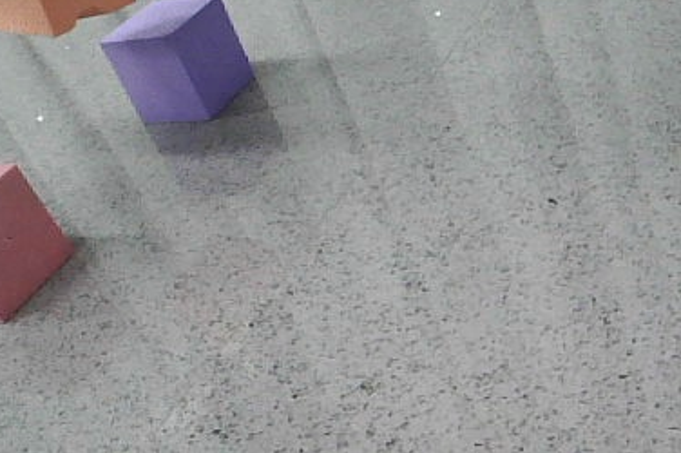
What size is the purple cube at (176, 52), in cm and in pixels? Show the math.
Physical size ≈ 8.3 cm
Edges: (152, 4), (209, 118)
Size in pixels = √((209 − 152)² + (118 − 4)²) = 127 px
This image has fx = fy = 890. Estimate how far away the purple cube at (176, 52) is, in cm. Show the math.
Depth = focal length × physical size ÷ size in pixels = 890 × 8.3 ÷ 127 = 58.2 cm
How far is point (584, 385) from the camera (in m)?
0.333
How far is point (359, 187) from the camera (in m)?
0.481
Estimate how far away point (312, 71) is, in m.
0.609
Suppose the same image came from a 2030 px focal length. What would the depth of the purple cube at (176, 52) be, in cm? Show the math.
Depth = focal length × physical size ÷ size in pixels = 2030 × 8.3 ÷ 127 = 132.7 cm
